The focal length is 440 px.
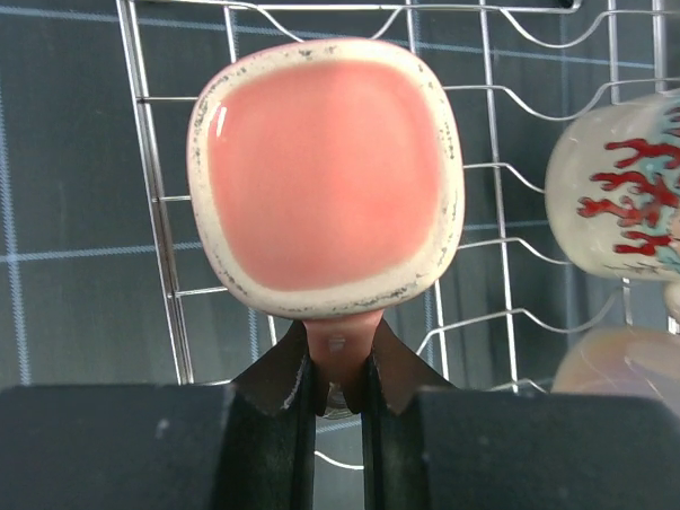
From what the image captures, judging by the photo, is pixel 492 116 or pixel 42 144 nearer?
pixel 42 144

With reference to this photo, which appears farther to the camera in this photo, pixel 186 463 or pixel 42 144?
pixel 42 144

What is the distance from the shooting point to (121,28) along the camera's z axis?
208 mm

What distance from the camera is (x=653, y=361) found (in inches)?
7.76

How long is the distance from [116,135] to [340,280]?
0.596ft

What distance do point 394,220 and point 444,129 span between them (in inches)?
0.68

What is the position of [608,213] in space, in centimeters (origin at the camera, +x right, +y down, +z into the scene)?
(11.9, -1.8, 19.3)

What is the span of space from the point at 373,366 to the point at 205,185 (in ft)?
0.160

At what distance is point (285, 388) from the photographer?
3.12 inches

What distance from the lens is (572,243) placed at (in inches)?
8.53

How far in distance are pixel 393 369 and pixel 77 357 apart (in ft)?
0.594

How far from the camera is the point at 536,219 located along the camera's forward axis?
286 millimetres

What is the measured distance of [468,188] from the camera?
269 mm

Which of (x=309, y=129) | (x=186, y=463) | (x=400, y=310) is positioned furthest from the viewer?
(x=400, y=310)

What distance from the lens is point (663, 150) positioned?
169mm

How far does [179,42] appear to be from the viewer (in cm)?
21.6

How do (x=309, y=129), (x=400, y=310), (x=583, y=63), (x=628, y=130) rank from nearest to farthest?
(x=309, y=129)
(x=628, y=130)
(x=400, y=310)
(x=583, y=63)

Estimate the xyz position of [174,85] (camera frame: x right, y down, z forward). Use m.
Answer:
(-0.081, -0.083, 0.216)

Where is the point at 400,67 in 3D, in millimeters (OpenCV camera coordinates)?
(10, -30, 70)

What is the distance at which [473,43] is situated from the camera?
0.873ft

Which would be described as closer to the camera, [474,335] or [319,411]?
[319,411]

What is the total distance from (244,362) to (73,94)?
151 millimetres

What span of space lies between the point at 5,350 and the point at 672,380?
29.4cm
